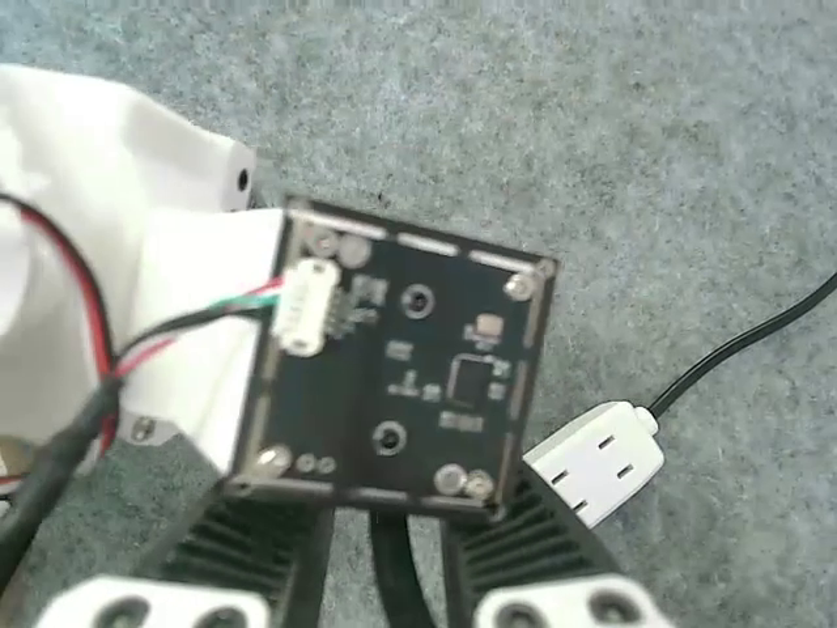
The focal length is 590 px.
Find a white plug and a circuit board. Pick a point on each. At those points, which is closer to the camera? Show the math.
White plug: pixel (603, 457), depth ~ 21.4 cm
Circuit board: pixel (399, 349), depth ~ 8.4 cm
Depths: 8.4 < 21.4
Closer: circuit board
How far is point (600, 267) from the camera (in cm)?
24.5
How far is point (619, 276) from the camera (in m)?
0.245
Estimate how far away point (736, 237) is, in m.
0.251
